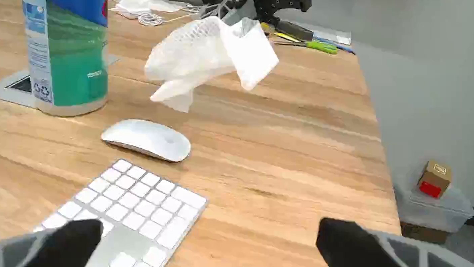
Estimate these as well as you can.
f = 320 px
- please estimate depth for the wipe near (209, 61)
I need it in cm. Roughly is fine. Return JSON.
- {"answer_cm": 29}
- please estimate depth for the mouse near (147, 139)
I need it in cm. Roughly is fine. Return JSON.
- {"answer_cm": 39}
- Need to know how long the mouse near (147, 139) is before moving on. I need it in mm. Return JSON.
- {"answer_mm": 108}
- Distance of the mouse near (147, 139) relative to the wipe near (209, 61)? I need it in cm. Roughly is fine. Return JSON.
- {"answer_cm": 15}
